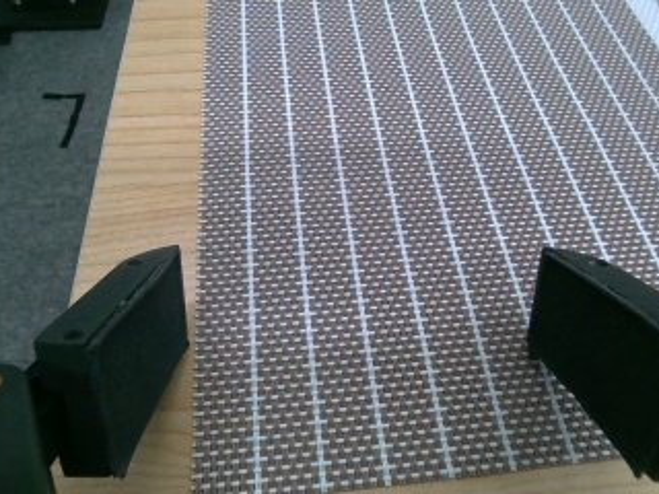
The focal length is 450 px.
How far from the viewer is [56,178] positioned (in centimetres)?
90.0

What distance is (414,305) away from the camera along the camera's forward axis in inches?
4.17

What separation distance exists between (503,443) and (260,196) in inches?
3.19

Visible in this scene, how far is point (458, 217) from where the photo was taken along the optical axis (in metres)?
0.12

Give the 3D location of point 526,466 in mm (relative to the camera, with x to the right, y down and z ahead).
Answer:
(40, 44, 91)

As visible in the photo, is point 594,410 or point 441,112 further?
point 441,112

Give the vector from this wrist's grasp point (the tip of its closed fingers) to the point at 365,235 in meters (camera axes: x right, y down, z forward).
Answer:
(0.002, -0.010, 0.001)

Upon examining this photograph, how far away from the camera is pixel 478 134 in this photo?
0.434 feet

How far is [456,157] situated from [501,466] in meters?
0.08

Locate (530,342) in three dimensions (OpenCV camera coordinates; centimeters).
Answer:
(4.5, 2.2, 10.2)

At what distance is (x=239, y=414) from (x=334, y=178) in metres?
0.07

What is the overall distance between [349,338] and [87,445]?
0.183 feet

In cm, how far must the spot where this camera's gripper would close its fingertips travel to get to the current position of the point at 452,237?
2.6

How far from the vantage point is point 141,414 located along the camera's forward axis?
71 millimetres

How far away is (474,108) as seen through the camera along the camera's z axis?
5.41 inches

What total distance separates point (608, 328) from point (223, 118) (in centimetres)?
11.0

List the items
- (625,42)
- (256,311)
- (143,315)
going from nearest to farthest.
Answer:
(143,315) → (256,311) → (625,42)

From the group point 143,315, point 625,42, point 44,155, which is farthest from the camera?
point 44,155

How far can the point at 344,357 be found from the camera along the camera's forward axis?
3.93 inches

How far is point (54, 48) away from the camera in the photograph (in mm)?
1079

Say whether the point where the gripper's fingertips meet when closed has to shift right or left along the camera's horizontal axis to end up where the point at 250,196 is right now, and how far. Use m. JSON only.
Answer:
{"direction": "left", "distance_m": 0.028}

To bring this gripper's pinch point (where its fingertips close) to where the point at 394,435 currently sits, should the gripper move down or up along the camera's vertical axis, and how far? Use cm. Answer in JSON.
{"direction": "down", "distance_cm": 3.1}

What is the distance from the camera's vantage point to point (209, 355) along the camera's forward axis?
0.10 m

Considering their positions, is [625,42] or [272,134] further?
[625,42]

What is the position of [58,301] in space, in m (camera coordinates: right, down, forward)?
(-0.480, 0.097, 0.778)

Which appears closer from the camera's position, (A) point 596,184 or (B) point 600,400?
(B) point 600,400

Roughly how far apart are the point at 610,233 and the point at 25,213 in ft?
3.28
